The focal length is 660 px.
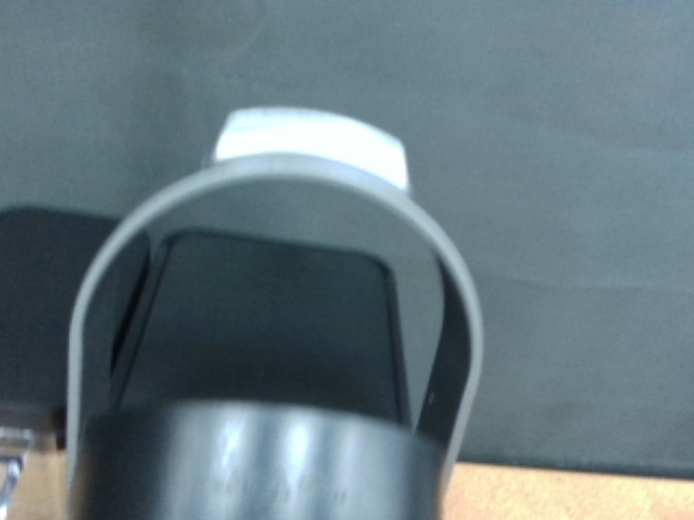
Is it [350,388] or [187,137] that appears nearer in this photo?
[350,388]

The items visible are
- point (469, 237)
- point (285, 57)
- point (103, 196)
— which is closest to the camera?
point (285, 57)

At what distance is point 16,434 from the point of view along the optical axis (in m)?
0.251

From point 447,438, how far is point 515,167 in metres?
0.342

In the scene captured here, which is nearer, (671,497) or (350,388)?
(350,388)

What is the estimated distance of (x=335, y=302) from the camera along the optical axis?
1.046 feet

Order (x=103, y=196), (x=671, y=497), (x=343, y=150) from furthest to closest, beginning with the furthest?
(x=671, y=497) → (x=103, y=196) → (x=343, y=150)

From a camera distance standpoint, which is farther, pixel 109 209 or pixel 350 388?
pixel 109 209

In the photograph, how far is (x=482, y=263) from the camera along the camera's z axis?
551 millimetres

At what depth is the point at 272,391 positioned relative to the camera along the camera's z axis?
27.1 cm

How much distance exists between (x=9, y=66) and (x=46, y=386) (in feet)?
0.887

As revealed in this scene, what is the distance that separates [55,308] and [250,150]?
0.489 feet

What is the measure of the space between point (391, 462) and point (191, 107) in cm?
34.0

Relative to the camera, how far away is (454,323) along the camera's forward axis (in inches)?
8.30

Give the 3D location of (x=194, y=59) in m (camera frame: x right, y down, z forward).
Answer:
(-0.106, -0.129, 0.431)

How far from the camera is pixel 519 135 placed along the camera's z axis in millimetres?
497

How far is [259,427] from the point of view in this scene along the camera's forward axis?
0.514ft

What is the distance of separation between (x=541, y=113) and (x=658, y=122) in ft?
0.297

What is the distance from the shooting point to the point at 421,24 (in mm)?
445

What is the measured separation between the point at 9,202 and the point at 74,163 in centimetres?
5.9

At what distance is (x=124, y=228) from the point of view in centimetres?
17.6

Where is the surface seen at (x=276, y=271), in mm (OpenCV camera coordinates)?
(-40, 6, 327)

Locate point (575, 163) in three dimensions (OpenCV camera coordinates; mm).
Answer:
(167, -74, 512)
